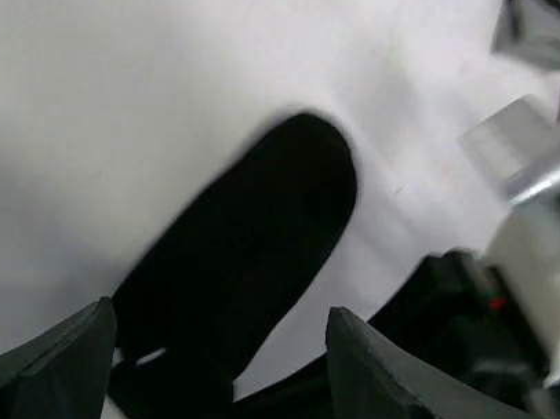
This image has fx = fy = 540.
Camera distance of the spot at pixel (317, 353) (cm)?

29.2 centimetres.

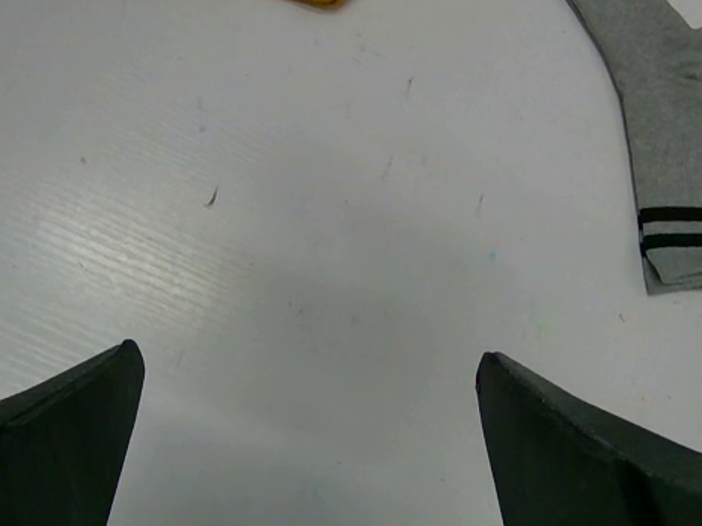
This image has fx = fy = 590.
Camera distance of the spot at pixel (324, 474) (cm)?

32.2 centimetres.

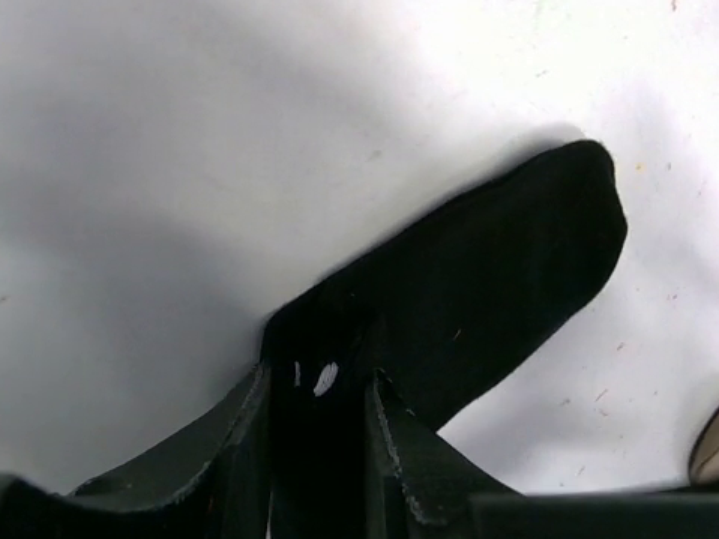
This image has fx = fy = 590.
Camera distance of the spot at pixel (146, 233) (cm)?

12.5 centimetres.

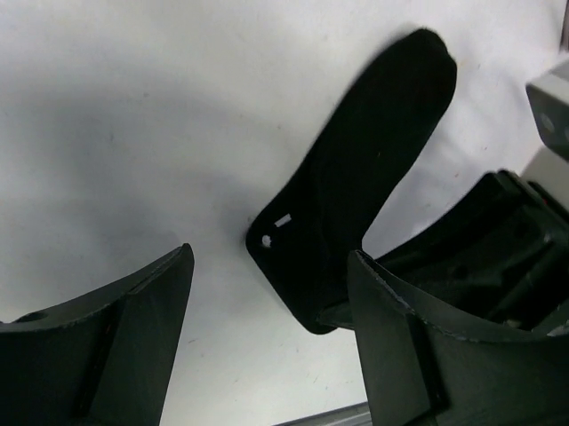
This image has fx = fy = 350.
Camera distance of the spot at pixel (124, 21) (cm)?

12.1 centimetres.

